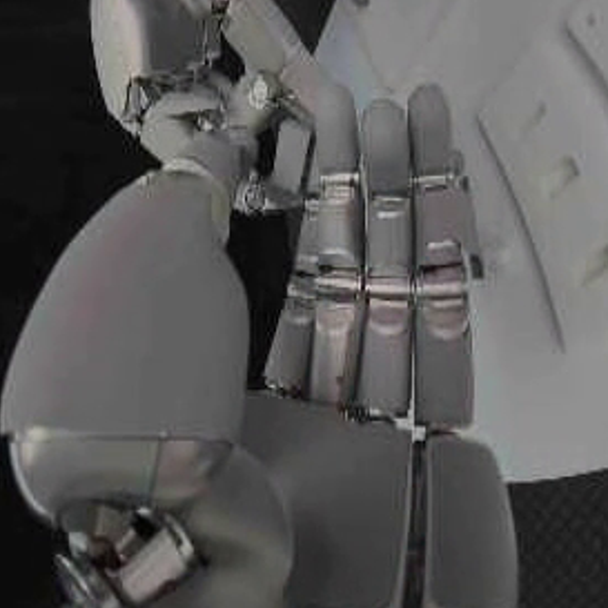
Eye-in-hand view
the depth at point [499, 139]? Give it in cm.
13.8
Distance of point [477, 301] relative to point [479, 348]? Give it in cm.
2.3
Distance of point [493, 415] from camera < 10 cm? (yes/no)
no
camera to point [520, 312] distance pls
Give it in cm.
14.7
